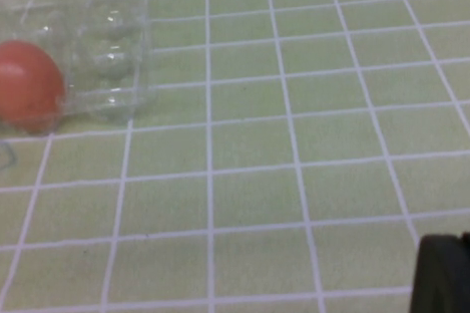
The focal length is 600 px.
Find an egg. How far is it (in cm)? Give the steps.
Location: (22, 80)
Opposite edges: (5, 122), (41, 50)
Size in pixels = √((41 - 5)² + (122 - 50)²) = 80 px
Actual size ≈ 4.6 cm
Distance from the camera = focal length × actual size / size in pixels = 600 × 4.6 / 80 = 34.5 cm
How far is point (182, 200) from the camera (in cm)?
31.3
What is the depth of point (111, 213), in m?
0.310
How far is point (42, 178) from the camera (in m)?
0.332
